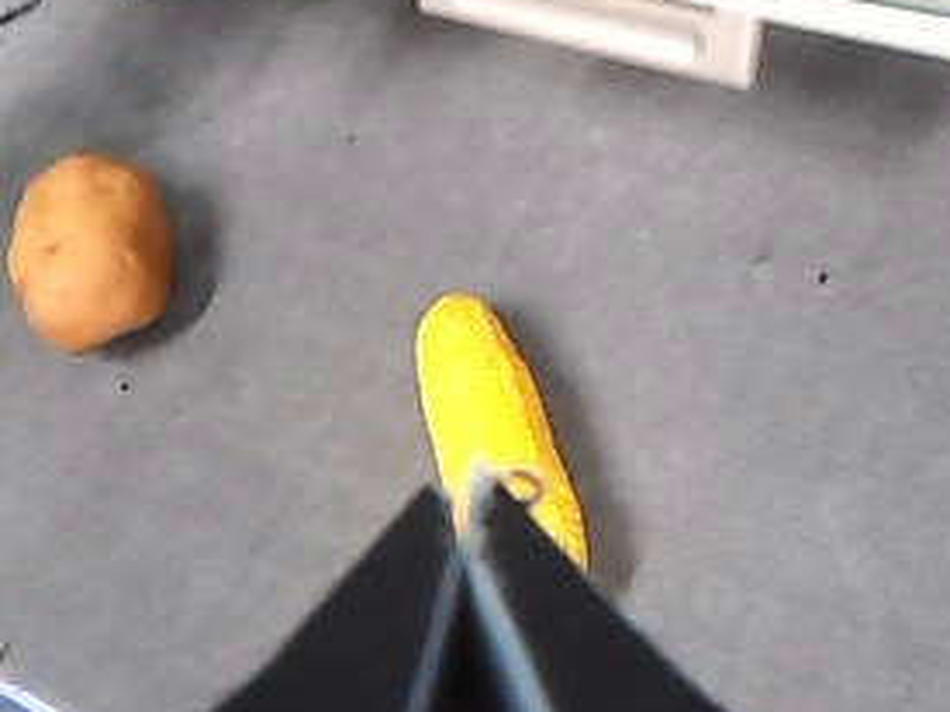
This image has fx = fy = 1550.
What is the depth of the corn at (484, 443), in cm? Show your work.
True size ≈ 4.0 cm
Edge pixels: (437, 461), (547, 420)
Size in the image = sqrt((547 - 437)^2 + (461 - 420)^2) = 117 px
Depth = focal length * true size / size in the image = 1550 * 4.0 / 117 = 53.0 cm
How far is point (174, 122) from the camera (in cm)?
70.5
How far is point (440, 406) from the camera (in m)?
0.54
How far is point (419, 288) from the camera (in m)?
0.61
